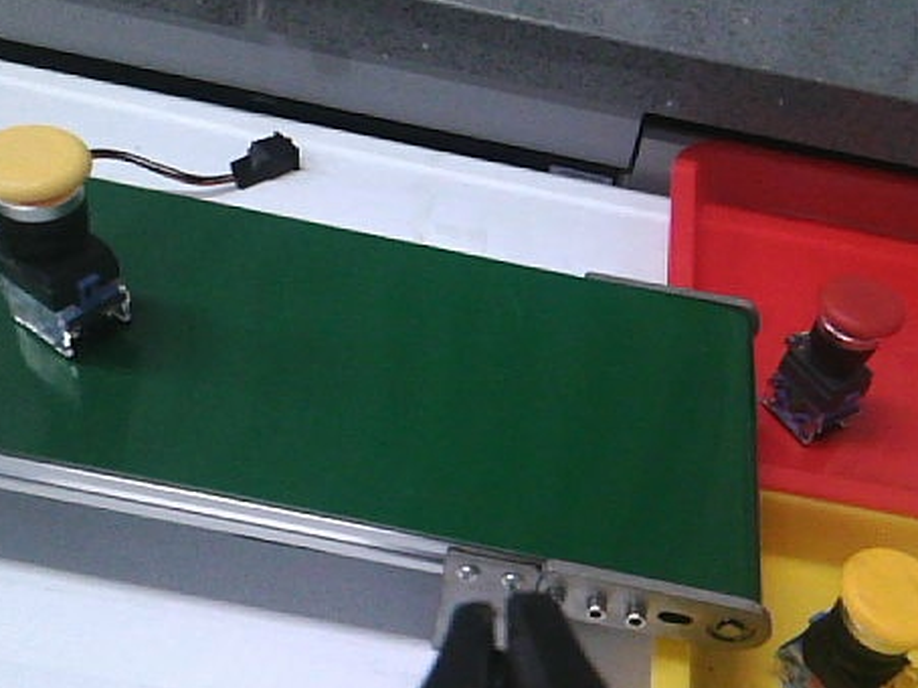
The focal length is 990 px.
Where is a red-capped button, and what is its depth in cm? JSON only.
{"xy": [860, 306], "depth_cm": 43.5}
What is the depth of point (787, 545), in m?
0.43
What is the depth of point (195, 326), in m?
0.39
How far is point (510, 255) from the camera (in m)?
0.55
